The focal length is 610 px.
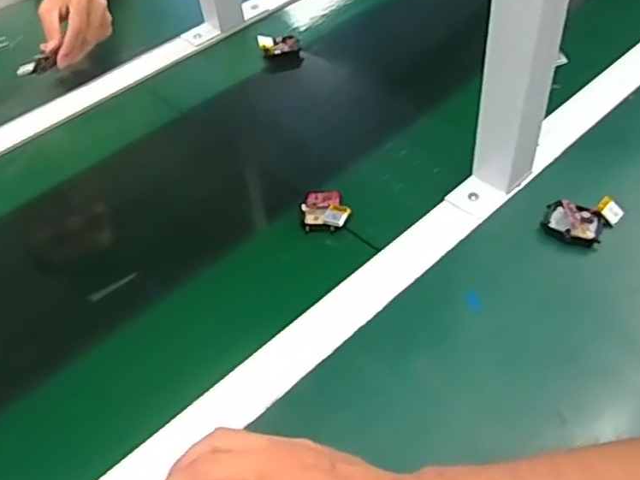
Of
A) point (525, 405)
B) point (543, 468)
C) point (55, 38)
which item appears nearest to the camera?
point (543, 468)

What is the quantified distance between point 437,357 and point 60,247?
845mm

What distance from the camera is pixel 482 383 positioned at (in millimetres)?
439

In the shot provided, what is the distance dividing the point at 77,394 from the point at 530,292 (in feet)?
1.364

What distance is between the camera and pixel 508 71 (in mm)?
467

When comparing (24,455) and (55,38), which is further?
(55,38)

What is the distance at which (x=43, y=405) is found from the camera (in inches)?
22.59

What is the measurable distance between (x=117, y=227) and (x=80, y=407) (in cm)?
62.2

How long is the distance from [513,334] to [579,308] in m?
0.057

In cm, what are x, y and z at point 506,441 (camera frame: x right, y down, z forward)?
(12.3, 13.3, 41.3)

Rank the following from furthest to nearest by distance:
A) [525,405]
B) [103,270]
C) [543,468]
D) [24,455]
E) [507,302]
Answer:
[103,270]
[24,455]
[507,302]
[525,405]
[543,468]

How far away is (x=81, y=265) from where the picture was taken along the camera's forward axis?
1.115 m

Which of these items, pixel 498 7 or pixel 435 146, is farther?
pixel 435 146

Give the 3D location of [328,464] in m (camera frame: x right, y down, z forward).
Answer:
(0.005, 0.121, 0.338)

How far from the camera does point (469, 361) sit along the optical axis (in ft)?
1.476

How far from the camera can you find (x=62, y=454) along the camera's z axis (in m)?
0.577

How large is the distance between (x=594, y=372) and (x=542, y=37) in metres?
0.240

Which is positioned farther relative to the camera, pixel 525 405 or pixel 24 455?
pixel 24 455

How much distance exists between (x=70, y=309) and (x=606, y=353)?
0.957 m

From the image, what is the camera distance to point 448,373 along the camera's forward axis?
44.4 cm

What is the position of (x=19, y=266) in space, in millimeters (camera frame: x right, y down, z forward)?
(-519, 45, 1067)

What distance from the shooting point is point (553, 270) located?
0.485 metres

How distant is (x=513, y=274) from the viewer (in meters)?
0.485
